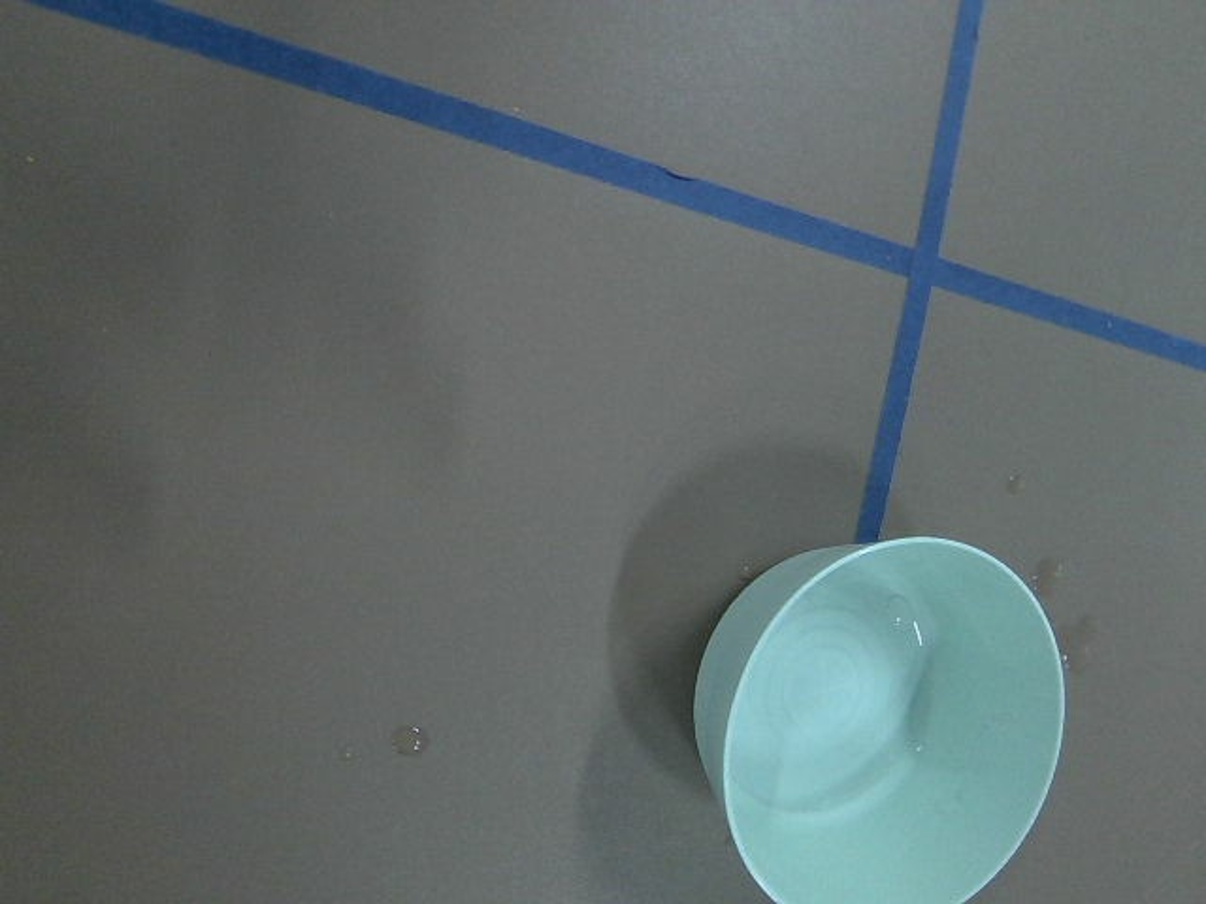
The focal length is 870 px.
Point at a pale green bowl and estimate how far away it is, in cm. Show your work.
Location: (880, 682)
Edge pixels: (696, 720), (1061, 720)
Size in pixels = 1061 - 696 = 365 px
Physical size ≈ 11.6 cm
Depth = focal length × physical size / size in pixels = 870 × 11.6 / 365 = 27.6 cm
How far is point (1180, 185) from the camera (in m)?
0.332
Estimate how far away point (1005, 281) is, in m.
0.309
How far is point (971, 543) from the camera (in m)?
0.313
